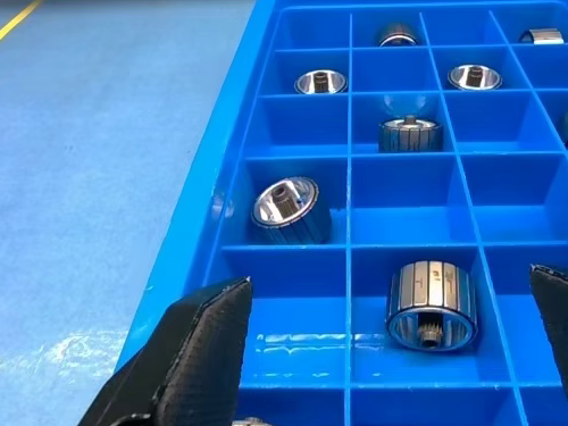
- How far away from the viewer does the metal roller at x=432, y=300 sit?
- That's 15.6 centimetres.
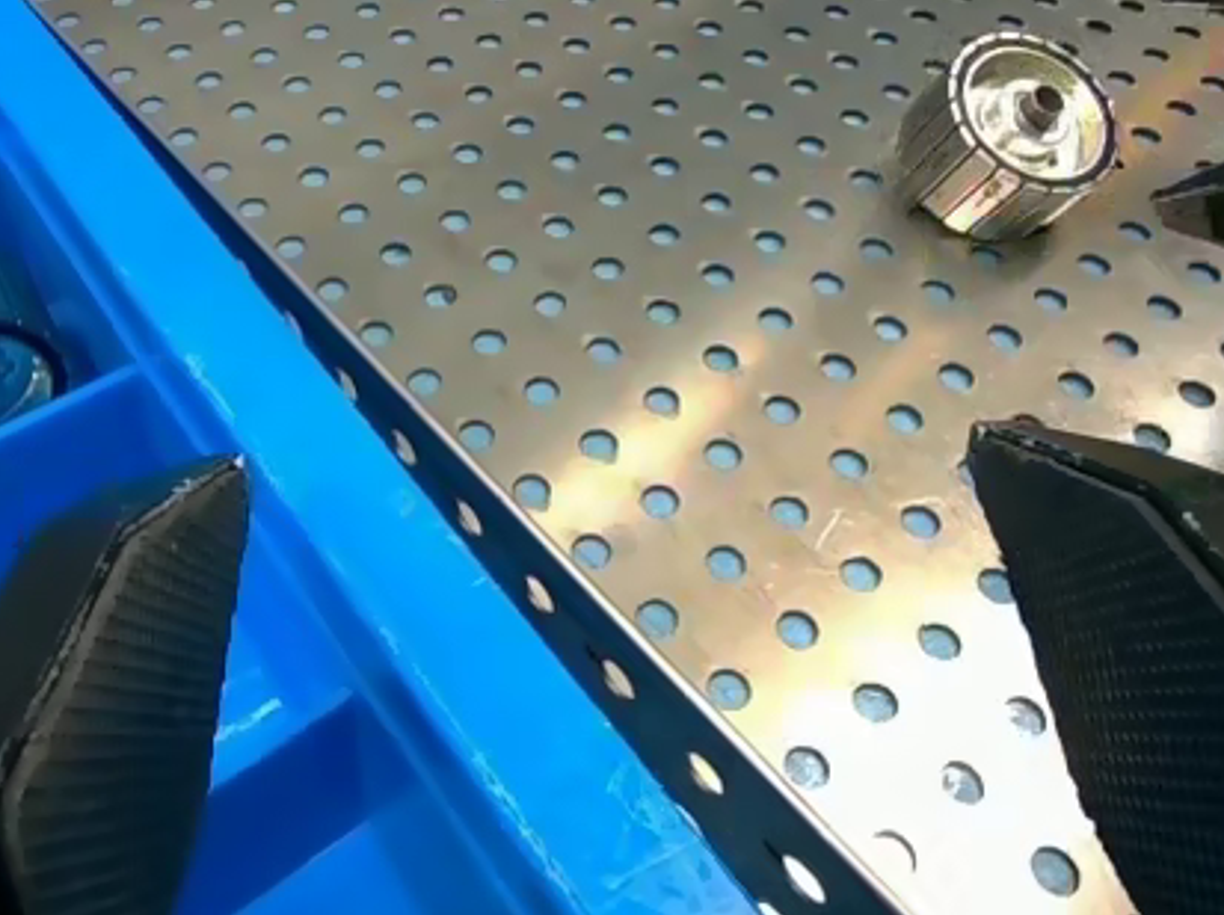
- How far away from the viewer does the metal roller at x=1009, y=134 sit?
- That's 24.2 centimetres.
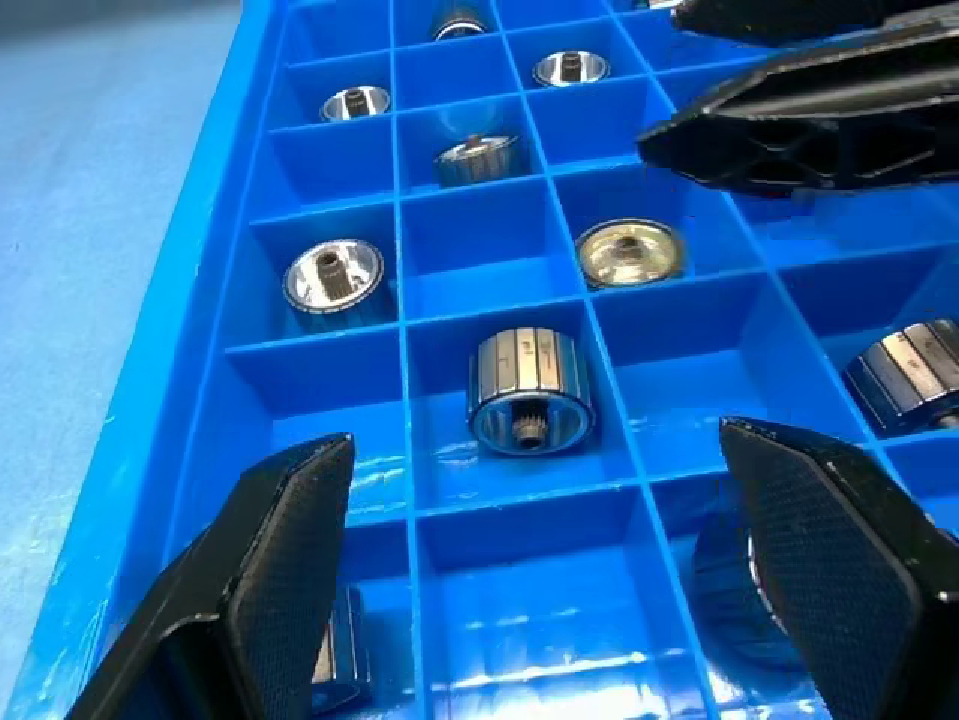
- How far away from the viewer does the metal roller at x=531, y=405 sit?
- That's 15.0 centimetres.
